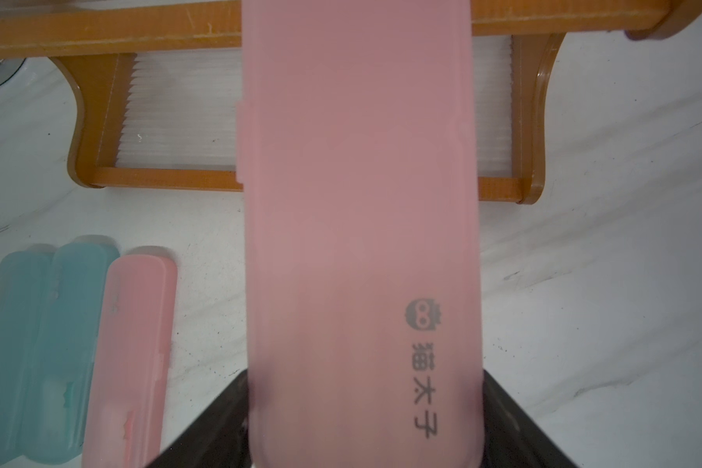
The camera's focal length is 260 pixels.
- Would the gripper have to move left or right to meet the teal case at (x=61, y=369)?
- left
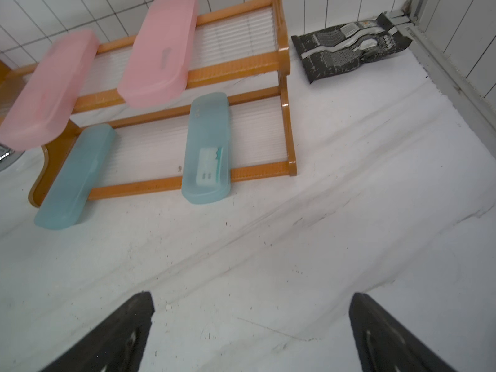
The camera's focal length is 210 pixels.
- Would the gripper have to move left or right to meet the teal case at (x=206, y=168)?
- left
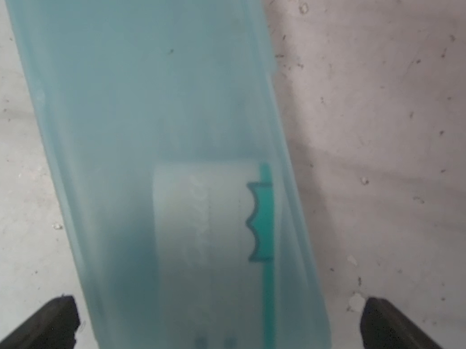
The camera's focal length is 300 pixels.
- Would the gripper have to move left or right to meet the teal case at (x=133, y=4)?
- left
